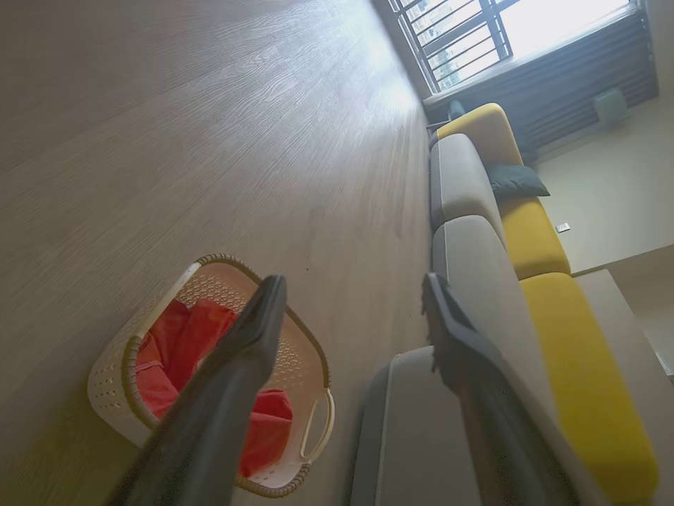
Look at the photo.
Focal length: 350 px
- What is the distance between the camera and the point at (144, 156) (millimetres)? Tell me briefly.
- I'd say 615 millimetres.
- What is the distance between the camera and the point at (393, 270) (millimetres)? Tell me briefly.
- I'd say 1334 millimetres.
- What is the distance between the camera and the point at (264, 32) (millimetres)? Tell me briefly.
- I'd say 1128 millimetres.
